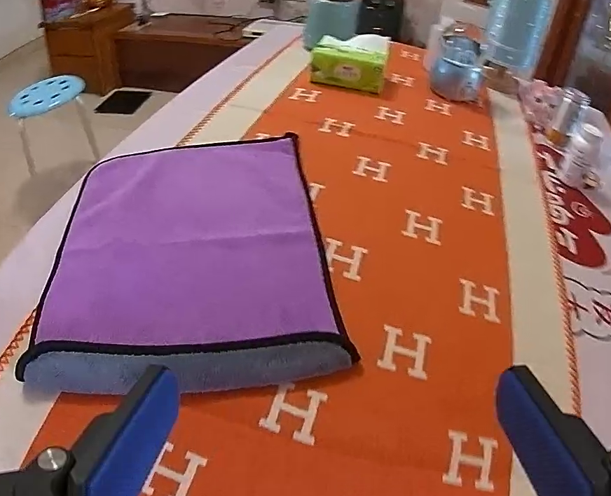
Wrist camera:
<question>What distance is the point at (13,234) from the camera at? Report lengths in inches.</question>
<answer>57.2 in.</answer>
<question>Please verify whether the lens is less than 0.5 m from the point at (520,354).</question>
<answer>Yes.</answer>
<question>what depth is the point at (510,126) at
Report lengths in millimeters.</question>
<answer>716 mm.</answer>
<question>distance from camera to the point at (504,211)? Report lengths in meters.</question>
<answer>0.526 m.</answer>
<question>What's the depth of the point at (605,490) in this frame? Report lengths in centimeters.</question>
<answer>5.9 cm.</answer>
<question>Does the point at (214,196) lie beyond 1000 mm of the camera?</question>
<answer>No.</answer>
